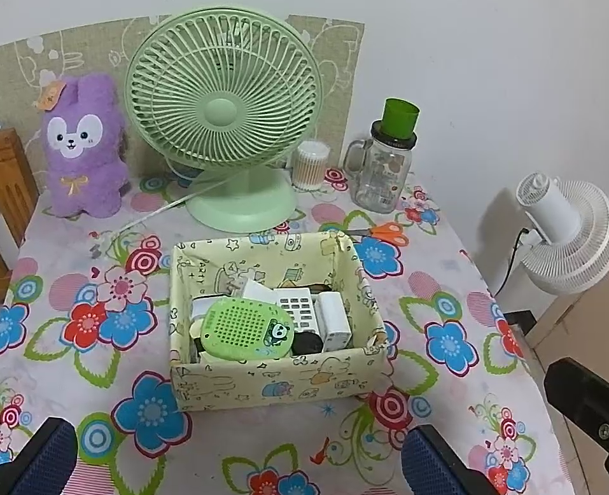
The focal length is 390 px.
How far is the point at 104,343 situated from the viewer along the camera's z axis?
1.317 ft

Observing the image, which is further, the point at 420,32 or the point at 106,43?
the point at 420,32

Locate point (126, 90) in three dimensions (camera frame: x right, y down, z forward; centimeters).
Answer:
(-18.9, -18.5, 38.3)

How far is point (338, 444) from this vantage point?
0.363m

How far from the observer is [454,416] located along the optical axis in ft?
1.332

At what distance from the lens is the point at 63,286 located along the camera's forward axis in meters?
0.449

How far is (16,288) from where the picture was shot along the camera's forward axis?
432 mm

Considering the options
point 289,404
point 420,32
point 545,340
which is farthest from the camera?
point 545,340

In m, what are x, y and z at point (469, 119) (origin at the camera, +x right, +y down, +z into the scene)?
(0.350, -0.275, 0.741)

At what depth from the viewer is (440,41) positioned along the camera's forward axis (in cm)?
60.9

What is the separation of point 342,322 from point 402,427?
136 mm

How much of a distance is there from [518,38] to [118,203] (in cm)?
81.7

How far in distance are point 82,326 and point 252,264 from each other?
22.4cm

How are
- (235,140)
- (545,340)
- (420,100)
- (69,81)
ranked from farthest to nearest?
(545,340) > (420,100) > (69,81) > (235,140)

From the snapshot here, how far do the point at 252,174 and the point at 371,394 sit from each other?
39.6 cm

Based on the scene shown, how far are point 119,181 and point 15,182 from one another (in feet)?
0.639

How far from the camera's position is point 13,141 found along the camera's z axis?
48.0 cm

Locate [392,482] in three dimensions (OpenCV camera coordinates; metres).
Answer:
(0.100, 0.233, 0.341)

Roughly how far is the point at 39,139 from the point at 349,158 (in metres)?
0.520

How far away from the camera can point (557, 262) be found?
2.479 ft

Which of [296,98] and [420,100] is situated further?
[420,100]

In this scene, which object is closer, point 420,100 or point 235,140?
point 235,140

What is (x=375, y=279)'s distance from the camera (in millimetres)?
542
